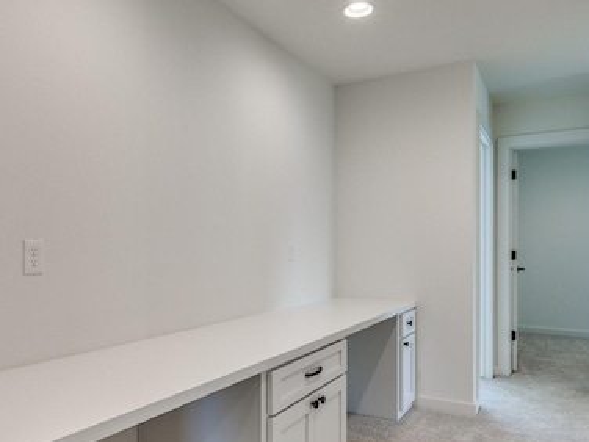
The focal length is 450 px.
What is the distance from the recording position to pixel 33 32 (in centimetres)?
163

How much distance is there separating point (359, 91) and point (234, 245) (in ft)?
5.66

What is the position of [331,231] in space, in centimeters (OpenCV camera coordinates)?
(29, 9, 344)

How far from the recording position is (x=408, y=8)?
2.45 m

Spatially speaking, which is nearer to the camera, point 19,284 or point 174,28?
point 19,284

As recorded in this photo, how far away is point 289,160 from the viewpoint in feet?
9.67

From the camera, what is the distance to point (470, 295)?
295 cm

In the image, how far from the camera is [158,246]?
6.49 feet

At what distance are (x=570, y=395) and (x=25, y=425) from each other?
144 inches

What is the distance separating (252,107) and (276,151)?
31 cm

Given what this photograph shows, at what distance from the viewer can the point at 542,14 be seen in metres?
2.46

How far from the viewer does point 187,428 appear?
170 cm

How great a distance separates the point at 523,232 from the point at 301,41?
4.57 m

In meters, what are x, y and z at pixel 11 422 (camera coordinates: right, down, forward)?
(-0.62, 0.45, 1.01)

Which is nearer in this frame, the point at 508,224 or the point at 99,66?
the point at 99,66

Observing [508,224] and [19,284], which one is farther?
[508,224]

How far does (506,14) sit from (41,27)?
2194 millimetres

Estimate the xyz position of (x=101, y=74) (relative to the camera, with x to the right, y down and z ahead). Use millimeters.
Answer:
(-718, -539, 1821)

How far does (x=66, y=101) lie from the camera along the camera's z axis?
169cm

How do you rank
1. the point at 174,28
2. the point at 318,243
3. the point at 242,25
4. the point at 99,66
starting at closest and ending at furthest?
the point at 99,66
the point at 174,28
the point at 242,25
the point at 318,243

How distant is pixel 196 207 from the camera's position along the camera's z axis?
2.19 meters

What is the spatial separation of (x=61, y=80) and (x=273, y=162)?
51.1 inches

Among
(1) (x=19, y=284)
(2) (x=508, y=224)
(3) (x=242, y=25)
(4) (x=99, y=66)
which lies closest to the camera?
(1) (x=19, y=284)
